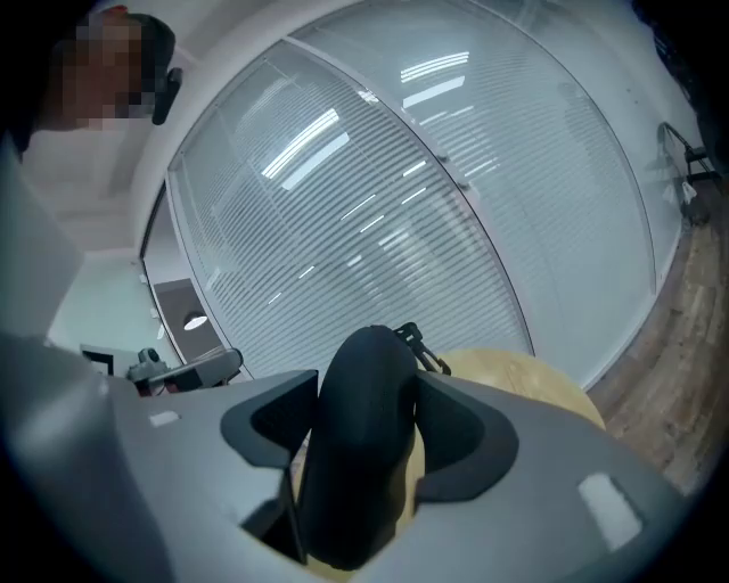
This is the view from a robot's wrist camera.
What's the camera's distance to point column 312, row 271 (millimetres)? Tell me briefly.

556 millimetres or so.

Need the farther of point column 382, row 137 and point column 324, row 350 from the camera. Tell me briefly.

Farther: point column 324, row 350

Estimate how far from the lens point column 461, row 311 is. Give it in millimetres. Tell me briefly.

Maybe 477 millimetres.

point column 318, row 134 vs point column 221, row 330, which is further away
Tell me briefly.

Farther: point column 221, row 330

